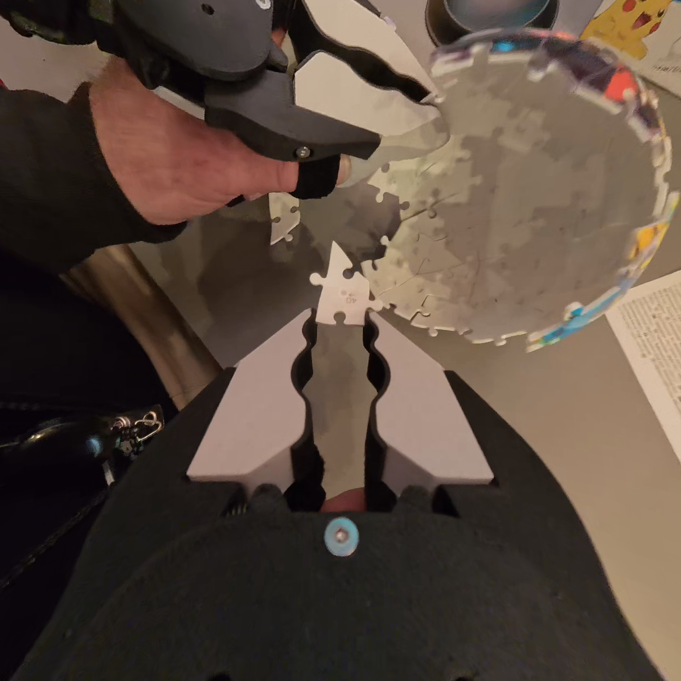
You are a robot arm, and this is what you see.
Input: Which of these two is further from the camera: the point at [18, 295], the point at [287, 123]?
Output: the point at [18, 295]
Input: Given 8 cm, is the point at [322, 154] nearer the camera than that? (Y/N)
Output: N
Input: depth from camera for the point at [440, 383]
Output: approximately 8.9 cm
